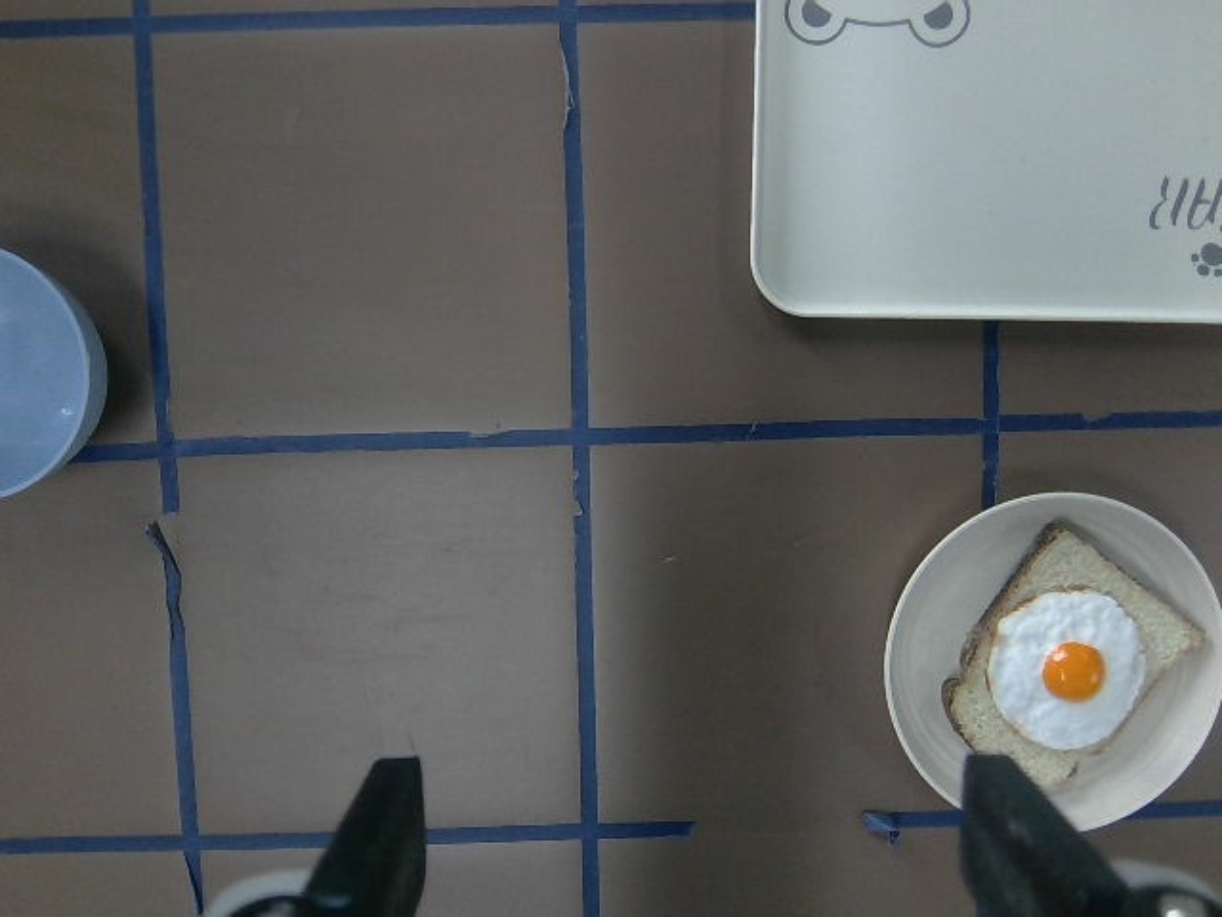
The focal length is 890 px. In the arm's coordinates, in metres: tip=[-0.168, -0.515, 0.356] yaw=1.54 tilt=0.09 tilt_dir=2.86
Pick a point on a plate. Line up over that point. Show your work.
Plate: at (965, 572)
Where the gripper would land: (630, 541)
Error right in the image ≈ 0.197 m
Error up in the image ≈ -0.022 m
Image right, in the arm's axes = (cos(yaw), sin(yaw)) = (cos(1.54), sin(1.54)) = (0.031, 1.000)
Image up, in the arm's axes = (-sin(yaw), cos(yaw)) = (-1.000, 0.031)
Move = error right * image right + error up * image up = 0.197 * (0.031, 1.000) + (-0.022) * (-1.000, 0.031) = (0.028, 0.196) m
Goal = tip + move = (-0.168, -0.515) + (0.028, 0.196) = (-0.140, -0.319) m
Distance to move = sqrt(0.028^2 + 0.196^2) = 0.198 m
Lined up to begin with (within 0.02 m)? 0.198 >= 0.02, so no
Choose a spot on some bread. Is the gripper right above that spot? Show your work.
Bread: at (1062, 562)
Where the gripper would land: (630, 541)
Error right in the image ≈ 0.247 m
Error up in the image ≈ -0.015 m
Image right, in the arm's axes = (cos(yaw), sin(yaw)) = (cos(1.54), sin(1.54)) = (0.031, 1.000)
Image up, in the arm's axes = (-sin(yaw), cos(yaw)) = (-1.000, 0.031)
Move = error right * image right + error up * image up = 0.247 * (0.031, 1.000) + (-0.015) * (-1.000, 0.031) = (0.023, 0.247) m
Goal = tip + move = (-0.168, -0.515) + (0.023, 0.247) = (-0.145, -0.268) m
Distance to move = sqrt(0.023^2 + 0.247^2) = 0.248 m
Lined up (within 0.02 m)? 0.248 >= 0.02, so no
